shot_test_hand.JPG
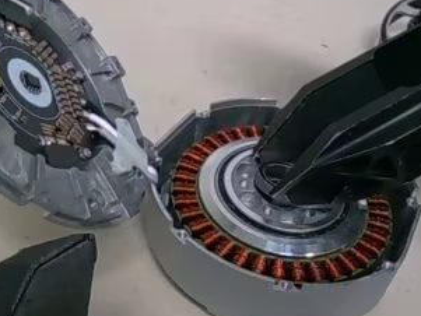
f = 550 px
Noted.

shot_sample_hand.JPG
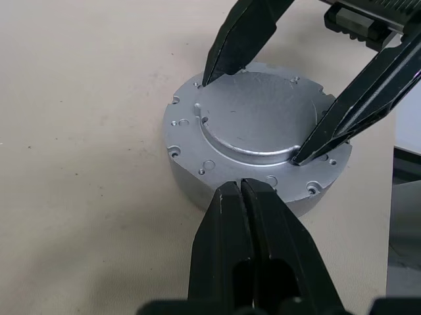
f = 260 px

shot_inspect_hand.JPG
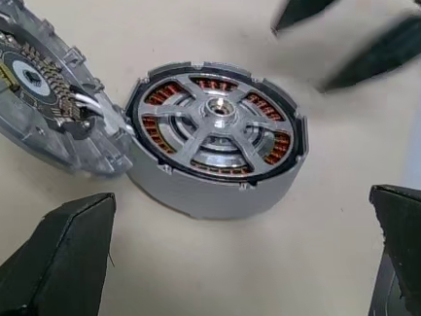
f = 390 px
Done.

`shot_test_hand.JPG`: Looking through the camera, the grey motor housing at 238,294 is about 5.5 inches away.
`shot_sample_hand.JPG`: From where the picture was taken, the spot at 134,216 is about 5.1 inches away.
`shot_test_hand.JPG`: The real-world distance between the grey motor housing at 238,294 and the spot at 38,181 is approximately 2.4 inches.
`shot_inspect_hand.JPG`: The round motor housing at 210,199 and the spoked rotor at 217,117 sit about 1.6 inches from each other.
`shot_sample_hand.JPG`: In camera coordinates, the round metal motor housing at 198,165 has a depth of 4.6 inches.
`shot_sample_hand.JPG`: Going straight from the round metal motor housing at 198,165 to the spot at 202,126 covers 0.8 inches.
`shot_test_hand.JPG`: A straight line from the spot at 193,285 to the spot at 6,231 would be 2.4 inches long.
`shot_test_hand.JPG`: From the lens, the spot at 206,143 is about 6.9 inches away.
